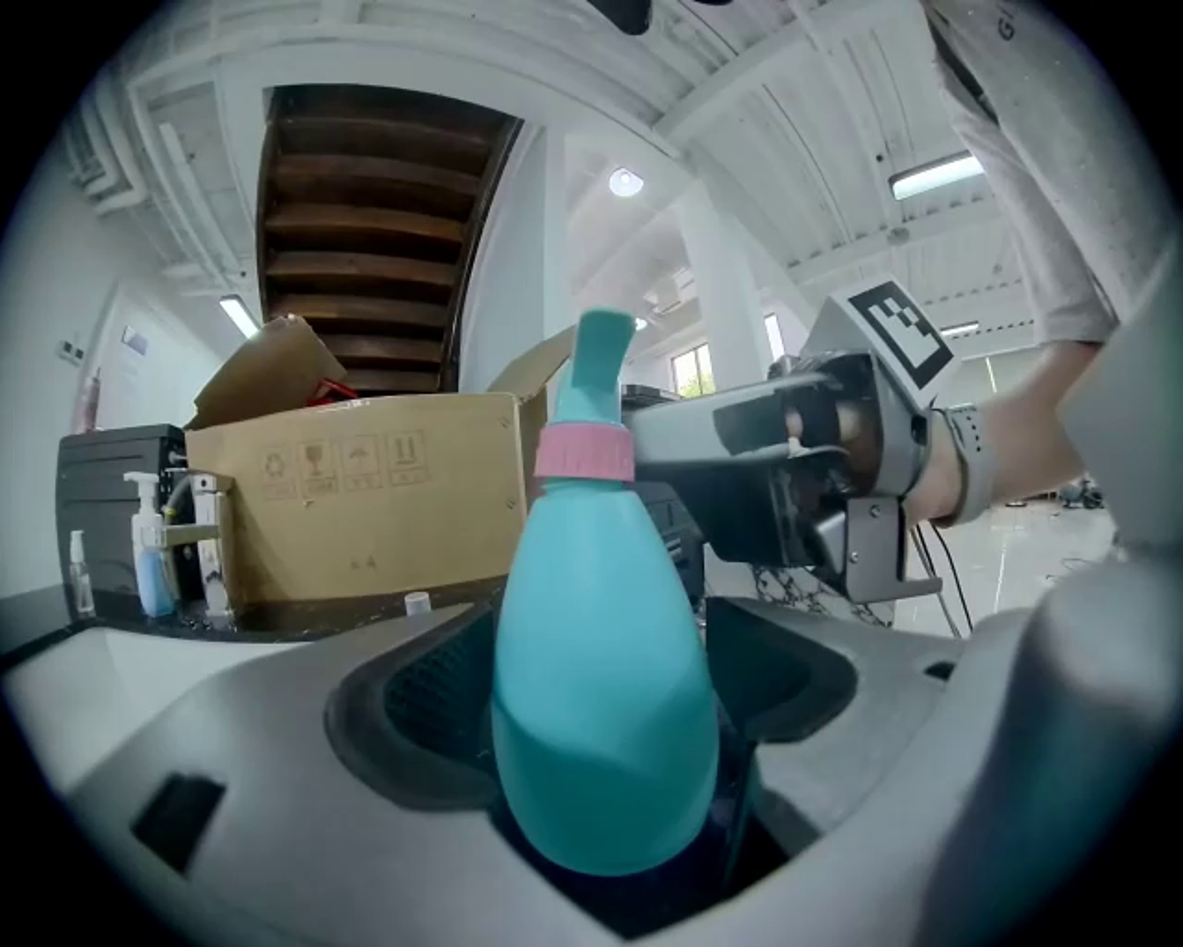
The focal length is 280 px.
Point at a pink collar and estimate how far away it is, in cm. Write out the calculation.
Position in the image: (581, 452)
Endpoints: (584, 477), (586, 423)
Size in the image = sqrt((586 - 584)**2 + (477 - 423)**2) = 54 px
Real size ~ 1.5 cm
Distance from the camera = focal length * real size / size in the image = 280 * 1.5 / 54 = 7.8 cm
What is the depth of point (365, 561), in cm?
30.5
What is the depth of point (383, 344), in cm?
153.8
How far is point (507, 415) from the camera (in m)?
0.398
